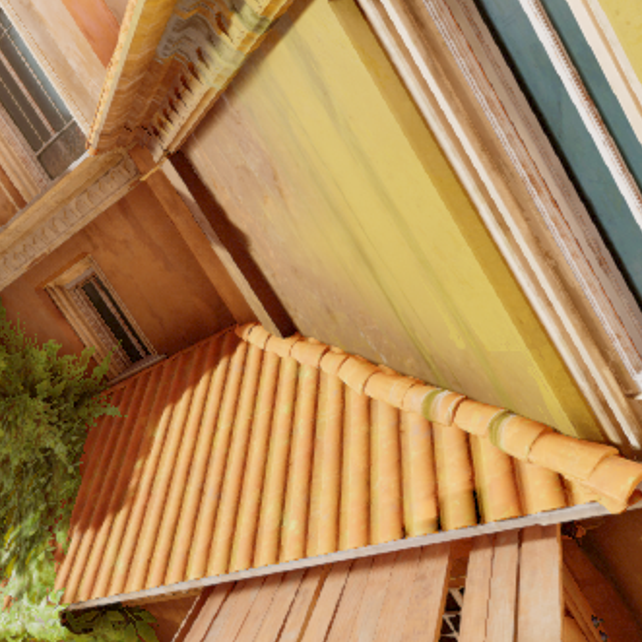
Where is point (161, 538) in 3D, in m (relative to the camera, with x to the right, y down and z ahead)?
(-1.56, 2.12, 5.85)

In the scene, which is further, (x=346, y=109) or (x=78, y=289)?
(x=78, y=289)

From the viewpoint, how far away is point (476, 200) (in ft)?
12.0

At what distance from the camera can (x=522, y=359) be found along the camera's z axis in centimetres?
403

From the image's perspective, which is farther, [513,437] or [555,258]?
[513,437]

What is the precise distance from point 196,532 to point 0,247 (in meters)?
4.86

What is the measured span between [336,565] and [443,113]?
3451mm

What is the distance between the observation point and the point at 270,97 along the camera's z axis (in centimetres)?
437

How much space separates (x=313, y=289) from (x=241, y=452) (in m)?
1.71

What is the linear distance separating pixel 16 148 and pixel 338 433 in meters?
5.78

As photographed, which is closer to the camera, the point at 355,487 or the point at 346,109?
the point at 346,109

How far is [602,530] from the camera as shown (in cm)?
450

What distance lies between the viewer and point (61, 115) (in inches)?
294

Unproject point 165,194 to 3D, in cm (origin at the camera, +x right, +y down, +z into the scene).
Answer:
(-178, -143, 683)

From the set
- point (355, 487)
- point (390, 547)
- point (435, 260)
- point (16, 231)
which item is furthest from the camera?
point (16, 231)

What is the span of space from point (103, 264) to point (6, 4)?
3225mm

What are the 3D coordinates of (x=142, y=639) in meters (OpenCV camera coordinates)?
(-2.02, 3.58, 6.71)

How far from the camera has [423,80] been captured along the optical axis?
3.48 metres

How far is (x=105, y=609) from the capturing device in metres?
6.49

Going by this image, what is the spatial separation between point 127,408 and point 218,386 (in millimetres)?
1838

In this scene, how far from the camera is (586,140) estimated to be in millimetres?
3379

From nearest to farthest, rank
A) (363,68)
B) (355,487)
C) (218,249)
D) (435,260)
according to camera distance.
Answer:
(363,68), (435,260), (355,487), (218,249)

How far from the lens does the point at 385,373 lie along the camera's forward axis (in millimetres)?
5449
